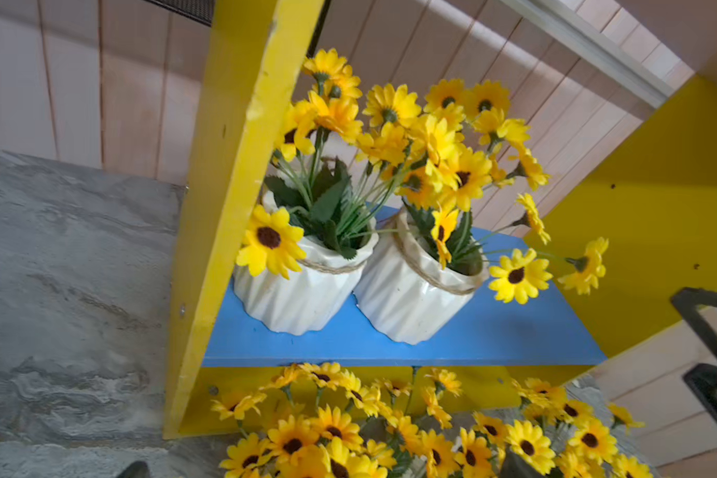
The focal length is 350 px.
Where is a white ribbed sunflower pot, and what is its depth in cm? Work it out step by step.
Position in the image: (297, 303)
Edge pixels: (247, 312), (368, 258)
Size in the image = √((368 − 247)² + (312 − 258)²) = 133 px
Real size ≈ 9.4 cm
Distance = focal length × real size ÷ size in the image = 350 × 9.4 ÷ 133 = 24.7 cm
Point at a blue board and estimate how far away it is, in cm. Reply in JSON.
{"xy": [536, 333], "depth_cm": 39.9}
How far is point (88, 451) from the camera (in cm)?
28.5
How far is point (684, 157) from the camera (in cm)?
38.4
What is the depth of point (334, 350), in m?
0.27
